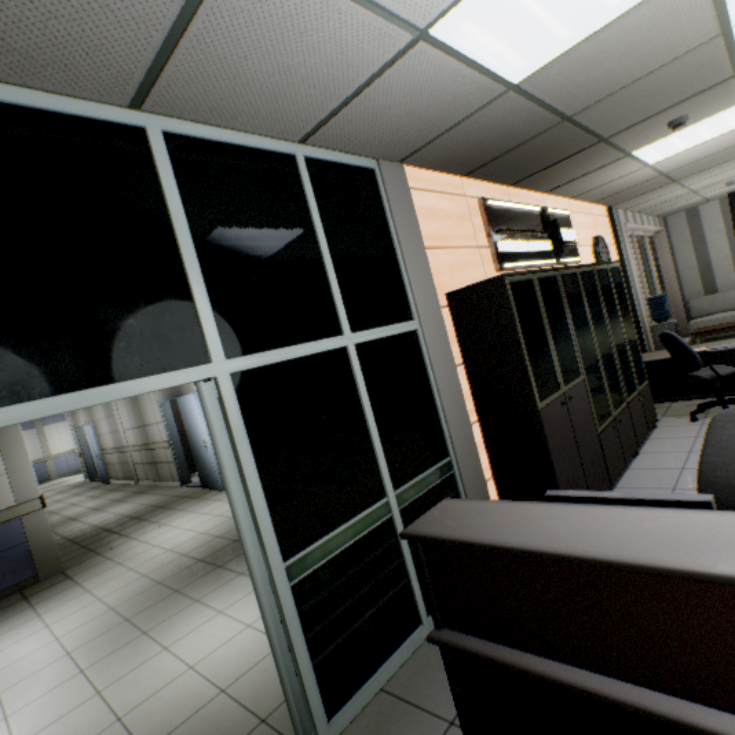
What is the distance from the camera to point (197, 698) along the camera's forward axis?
2.87m

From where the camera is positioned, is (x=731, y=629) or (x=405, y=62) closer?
(x=731, y=629)

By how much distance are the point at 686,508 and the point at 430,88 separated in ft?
8.08

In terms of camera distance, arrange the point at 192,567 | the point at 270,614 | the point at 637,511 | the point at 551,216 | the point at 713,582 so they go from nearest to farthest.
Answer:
the point at 713,582, the point at 637,511, the point at 270,614, the point at 192,567, the point at 551,216

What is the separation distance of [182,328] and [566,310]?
3.39 metres

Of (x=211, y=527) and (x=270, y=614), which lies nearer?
(x=270, y=614)

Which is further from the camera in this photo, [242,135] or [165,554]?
[165,554]

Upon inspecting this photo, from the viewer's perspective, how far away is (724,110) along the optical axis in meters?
4.37

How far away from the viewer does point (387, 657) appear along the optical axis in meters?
2.65

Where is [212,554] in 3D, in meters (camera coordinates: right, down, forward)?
(-1.93, 2.32, 5.44)

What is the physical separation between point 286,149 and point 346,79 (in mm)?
617

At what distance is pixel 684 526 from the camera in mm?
1233

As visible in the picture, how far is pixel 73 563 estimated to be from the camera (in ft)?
21.6

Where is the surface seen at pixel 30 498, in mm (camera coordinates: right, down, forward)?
(-4803, 1878, 6231)

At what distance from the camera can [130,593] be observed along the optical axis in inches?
192

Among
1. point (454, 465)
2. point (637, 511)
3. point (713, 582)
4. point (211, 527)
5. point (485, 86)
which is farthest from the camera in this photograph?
point (211, 527)

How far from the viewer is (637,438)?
5.00 meters

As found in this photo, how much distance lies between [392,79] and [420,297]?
1.47 meters

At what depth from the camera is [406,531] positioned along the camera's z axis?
1.68 meters

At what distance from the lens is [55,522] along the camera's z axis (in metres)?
10.2

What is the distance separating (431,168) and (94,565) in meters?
6.83

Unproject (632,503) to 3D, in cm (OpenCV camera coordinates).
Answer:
(90, 46, 149)

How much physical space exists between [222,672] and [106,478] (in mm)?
13232
